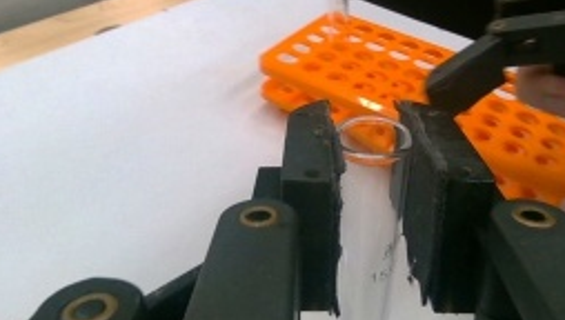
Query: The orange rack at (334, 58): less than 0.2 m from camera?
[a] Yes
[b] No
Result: [b] No
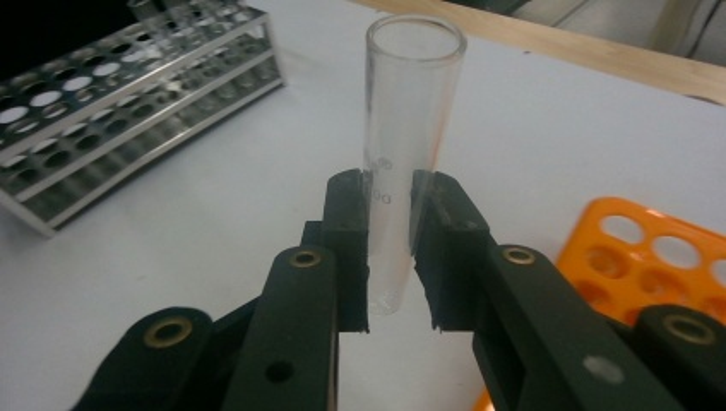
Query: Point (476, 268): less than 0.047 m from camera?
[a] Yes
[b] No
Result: [b] No
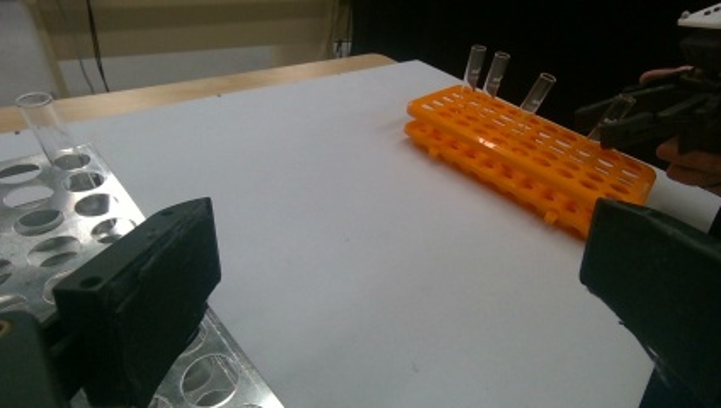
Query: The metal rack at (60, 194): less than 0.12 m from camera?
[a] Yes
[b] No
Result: [b] No
